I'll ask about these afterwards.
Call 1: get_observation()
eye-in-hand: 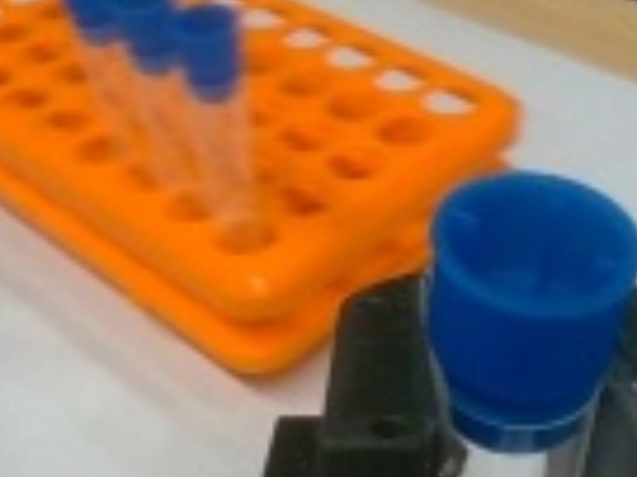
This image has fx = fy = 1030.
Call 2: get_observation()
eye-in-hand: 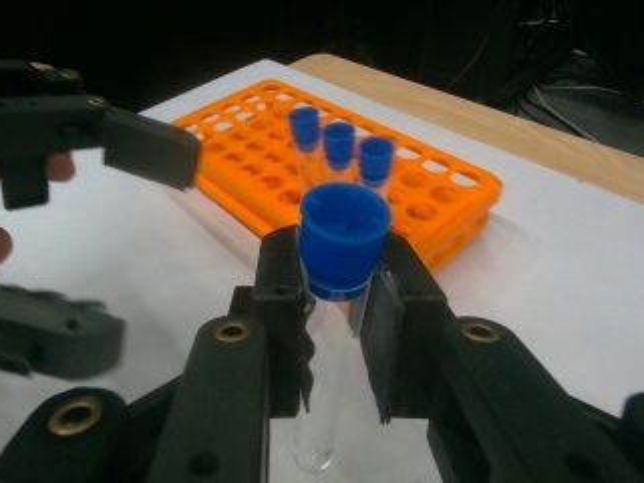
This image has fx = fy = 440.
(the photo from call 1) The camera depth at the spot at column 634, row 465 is 3.0 inches.
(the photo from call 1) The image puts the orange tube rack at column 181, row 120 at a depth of 10.9 inches.
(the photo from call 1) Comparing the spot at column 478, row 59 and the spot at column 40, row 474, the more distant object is the spot at column 478, row 59.
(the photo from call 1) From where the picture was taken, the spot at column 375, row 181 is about 11.9 inches away.
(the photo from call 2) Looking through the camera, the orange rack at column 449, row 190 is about 11.0 inches away.
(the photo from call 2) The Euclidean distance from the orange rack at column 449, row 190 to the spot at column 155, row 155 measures 7.1 inches.
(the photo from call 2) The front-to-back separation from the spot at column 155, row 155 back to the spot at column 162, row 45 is 34.5 inches.
